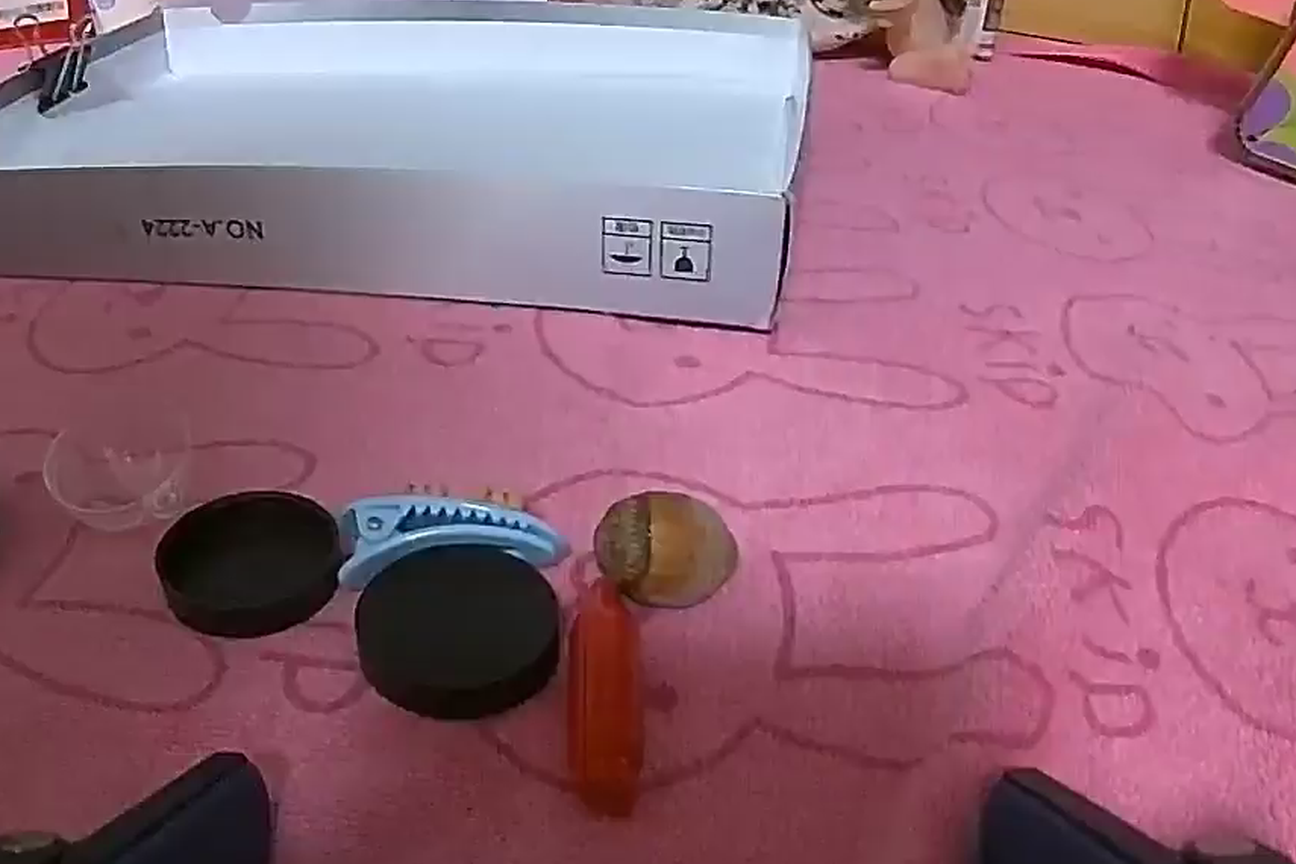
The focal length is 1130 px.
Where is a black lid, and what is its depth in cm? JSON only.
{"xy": [256, 566], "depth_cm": 19.7}
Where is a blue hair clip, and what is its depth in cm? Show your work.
Location: (453, 528)
Edge pixels: (342, 547), (543, 521)
Size in pixels = √((543 - 342)² + (547 - 521)²) = 203 px
True size ≈ 3.7 cm
Depth = focal length · true size / size in pixels = 1130 · 3.7 / 203 = 20.6 cm
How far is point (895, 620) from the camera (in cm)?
20.0
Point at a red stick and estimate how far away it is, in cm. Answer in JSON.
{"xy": [605, 702], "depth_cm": 17.0}
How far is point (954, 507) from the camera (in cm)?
22.9
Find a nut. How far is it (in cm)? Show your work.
Location: (666, 550)
Edge pixels: (593, 550), (738, 550)
Size in pixels = 738 - 593 = 145 px
True size ≈ 2.6 cm
Depth = focal length · true size / size in pixels = 1130 · 2.6 / 145 = 20.3 cm
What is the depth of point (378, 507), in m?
0.199
